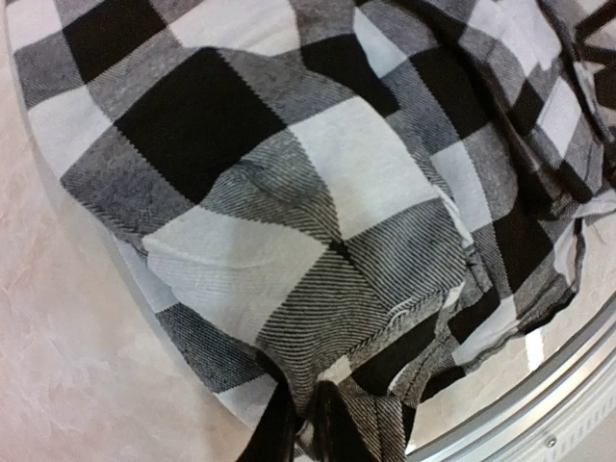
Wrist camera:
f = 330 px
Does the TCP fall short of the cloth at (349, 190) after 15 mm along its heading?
yes

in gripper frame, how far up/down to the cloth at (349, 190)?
up by 57 mm

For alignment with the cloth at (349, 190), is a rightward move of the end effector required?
yes

